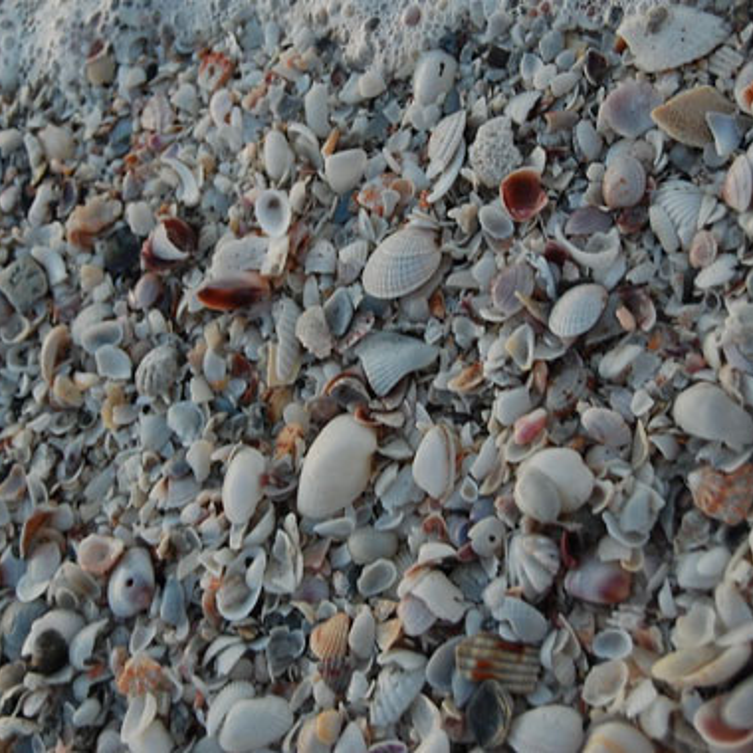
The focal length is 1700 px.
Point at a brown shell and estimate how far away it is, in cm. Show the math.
Location: (498, 662)
Edge pixels: (454, 648), (537, 674)
Size in pixels = sqrt((537 - 454)^2 + (674 - 648)^2) = 87 px
Physical size: about 2.4 cm
Distance from the camera = focal length * physical size / size in pixels = 1700 * 2.4 / 87 = 46.9 cm
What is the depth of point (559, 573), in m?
0.47
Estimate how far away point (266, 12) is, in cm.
58.6
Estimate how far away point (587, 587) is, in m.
0.47
